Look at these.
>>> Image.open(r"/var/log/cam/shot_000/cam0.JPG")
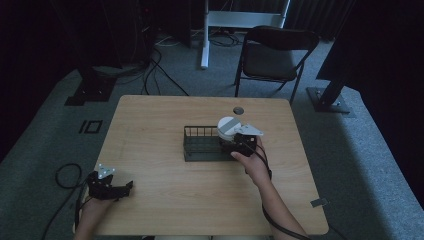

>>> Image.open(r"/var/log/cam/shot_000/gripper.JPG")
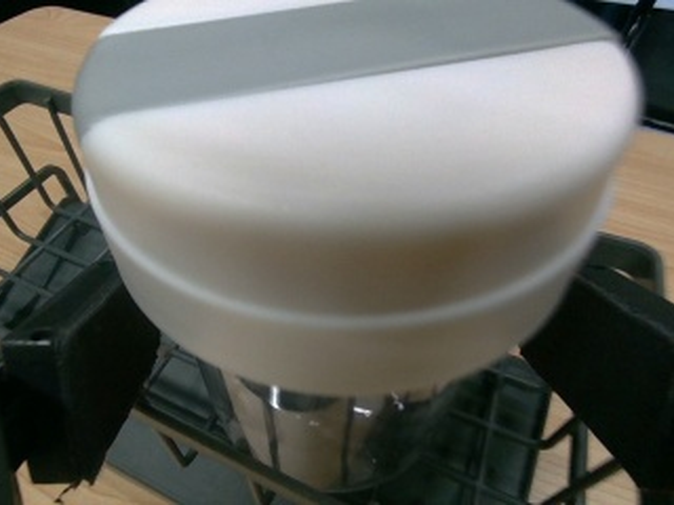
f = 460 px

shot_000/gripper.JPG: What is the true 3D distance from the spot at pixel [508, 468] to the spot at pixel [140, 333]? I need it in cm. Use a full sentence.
The direct distance between the spot at pixel [508, 468] and the spot at pixel [140, 333] works out to 13.3 cm.

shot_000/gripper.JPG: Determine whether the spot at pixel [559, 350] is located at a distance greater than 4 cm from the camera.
yep

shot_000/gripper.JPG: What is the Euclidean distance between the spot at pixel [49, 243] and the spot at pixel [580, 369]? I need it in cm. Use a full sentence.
distance from the spot at pixel [49, 243] to the spot at pixel [580, 369] is roughly 21.3 cm

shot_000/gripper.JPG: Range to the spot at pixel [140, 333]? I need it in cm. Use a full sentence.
The range from the camera to the spot at pixel [140, 333] is 7.9 cm.

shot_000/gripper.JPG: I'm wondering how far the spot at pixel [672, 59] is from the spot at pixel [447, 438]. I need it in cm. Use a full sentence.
The distance separating the spot at pixel [447, 438] and the spot at pixel [672, 59] is roughly 87.5 cm.

